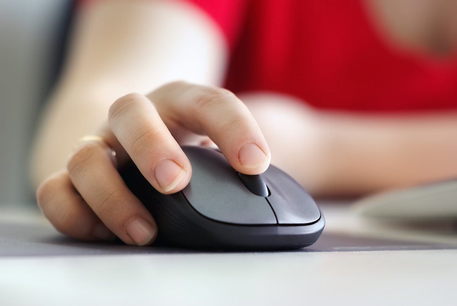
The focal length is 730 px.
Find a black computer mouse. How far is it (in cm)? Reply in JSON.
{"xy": [231, 206], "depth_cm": 23.4}
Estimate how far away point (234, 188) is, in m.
0.24
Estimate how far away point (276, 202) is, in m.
0.24
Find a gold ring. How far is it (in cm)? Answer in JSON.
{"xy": [98, 140], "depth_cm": 29.2}
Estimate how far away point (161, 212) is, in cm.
24.8
